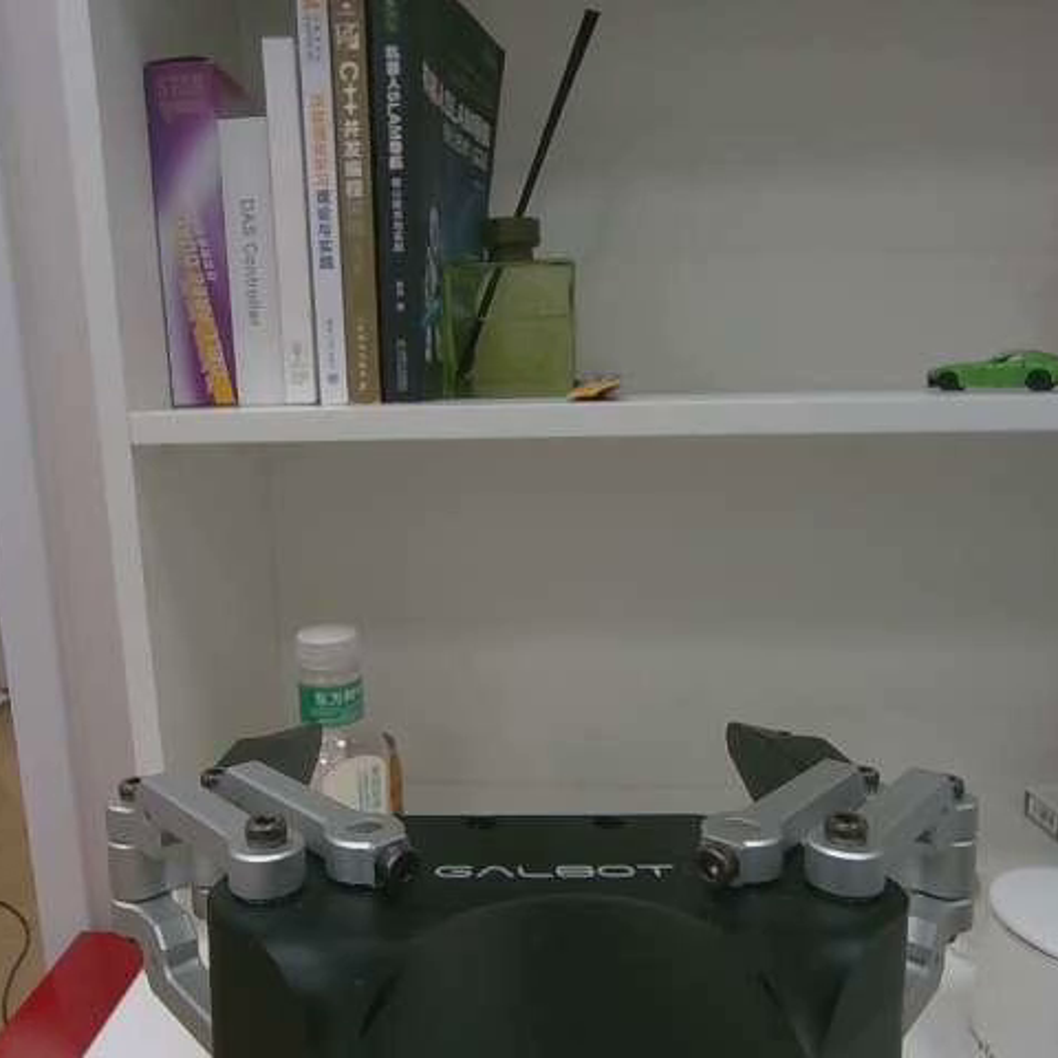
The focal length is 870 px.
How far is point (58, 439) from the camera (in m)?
0.755
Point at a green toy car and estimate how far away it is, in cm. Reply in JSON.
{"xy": [1023, 369], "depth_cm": 51.2}
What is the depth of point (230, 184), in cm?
51.5
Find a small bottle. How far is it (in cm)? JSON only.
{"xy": [358, 761], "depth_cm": 54.2}
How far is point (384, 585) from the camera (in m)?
0.745
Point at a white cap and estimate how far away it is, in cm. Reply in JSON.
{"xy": [329, 649], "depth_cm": 53.5}
